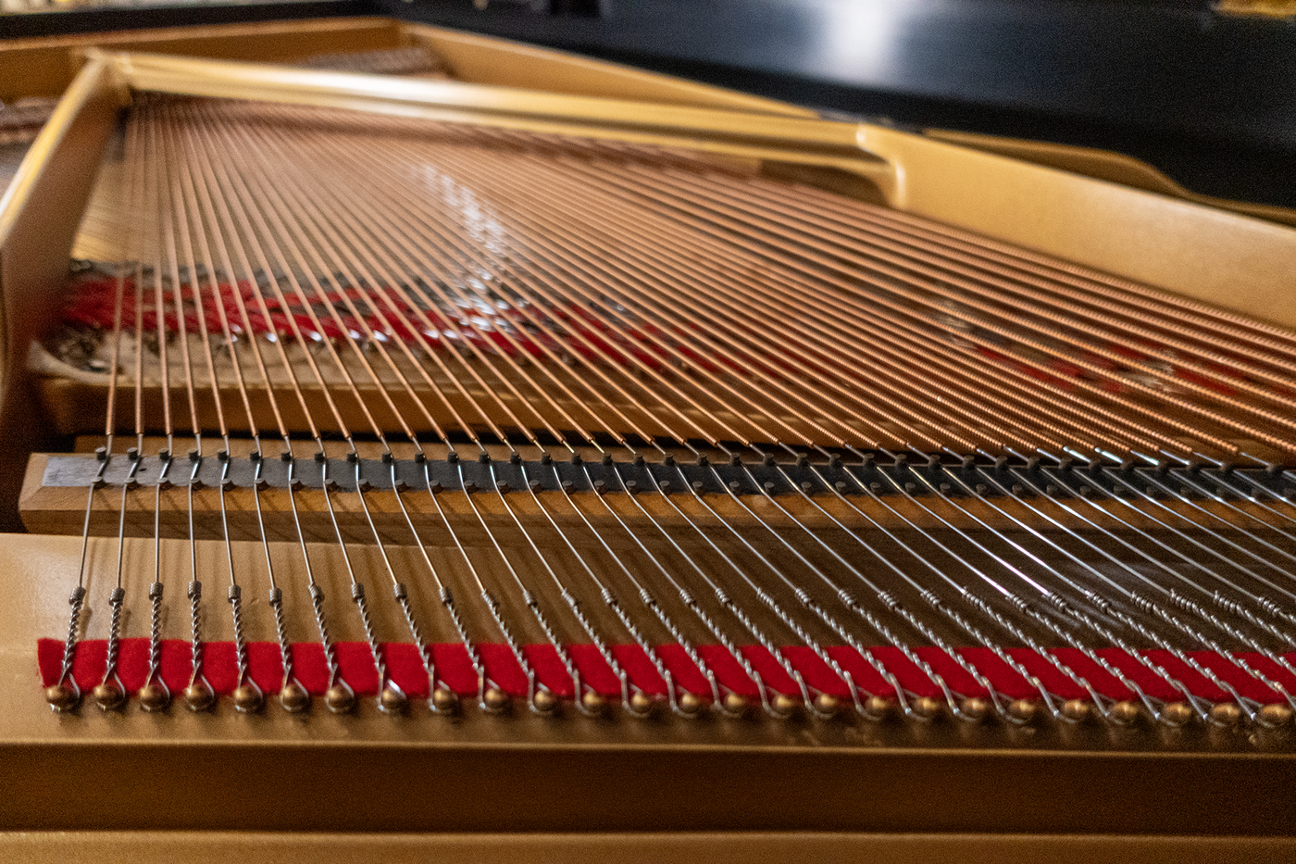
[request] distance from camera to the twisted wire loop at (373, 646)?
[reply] 40.6 centimetres
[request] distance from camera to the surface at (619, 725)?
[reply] 38.6 centimetres
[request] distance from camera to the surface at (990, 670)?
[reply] 41.2 centimetres
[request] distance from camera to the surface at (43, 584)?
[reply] 42.8 centimetres
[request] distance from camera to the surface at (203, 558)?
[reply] 44.9 centimetres
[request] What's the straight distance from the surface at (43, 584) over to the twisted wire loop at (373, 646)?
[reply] 12.0 centimetres
